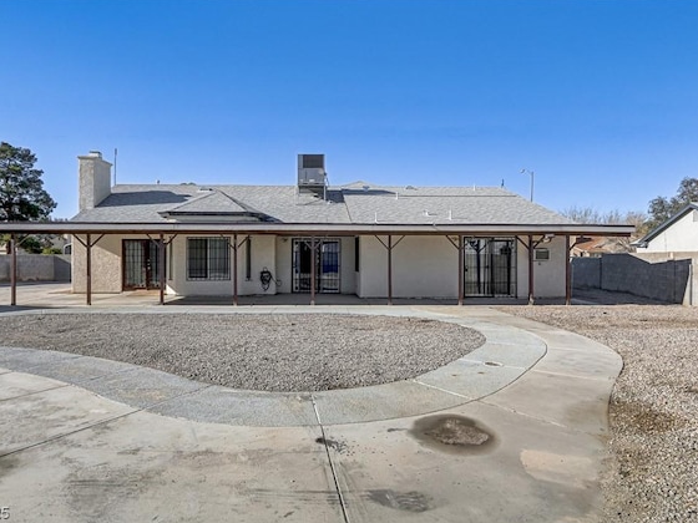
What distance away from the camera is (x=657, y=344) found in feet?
24.9

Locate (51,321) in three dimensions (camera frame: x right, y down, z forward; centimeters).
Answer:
(-684, 139, 956)

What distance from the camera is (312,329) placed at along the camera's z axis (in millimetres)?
8925

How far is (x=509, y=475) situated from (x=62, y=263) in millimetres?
28363

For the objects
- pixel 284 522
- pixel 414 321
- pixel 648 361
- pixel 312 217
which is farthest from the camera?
pixel 312 217

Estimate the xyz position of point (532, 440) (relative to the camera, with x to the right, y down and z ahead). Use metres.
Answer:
(1.58, 1.54, 3.69)

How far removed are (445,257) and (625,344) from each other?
790 cm

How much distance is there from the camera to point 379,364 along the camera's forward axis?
241 inches

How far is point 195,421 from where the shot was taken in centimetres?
399

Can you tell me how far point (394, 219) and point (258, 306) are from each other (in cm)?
613

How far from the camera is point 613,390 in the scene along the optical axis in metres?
5.04

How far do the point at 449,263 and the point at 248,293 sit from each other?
7278mm

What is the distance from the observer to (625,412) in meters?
4.37

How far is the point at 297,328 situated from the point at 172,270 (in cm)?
831

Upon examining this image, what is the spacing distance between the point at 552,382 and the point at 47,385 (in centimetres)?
612

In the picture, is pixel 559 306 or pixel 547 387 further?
pixel 559 306

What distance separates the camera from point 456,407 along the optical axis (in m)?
4.44

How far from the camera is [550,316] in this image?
10.8 metres

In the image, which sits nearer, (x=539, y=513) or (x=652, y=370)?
(x=539, y=513)

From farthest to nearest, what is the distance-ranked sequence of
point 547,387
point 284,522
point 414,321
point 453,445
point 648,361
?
point 414,321, point 648,361, point 547,387, point 453,445, point 284,522

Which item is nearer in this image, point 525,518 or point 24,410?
point 525,518

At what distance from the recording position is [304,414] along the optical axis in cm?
424

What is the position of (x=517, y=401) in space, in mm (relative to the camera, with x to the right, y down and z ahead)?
(1821, 1515, 4623)
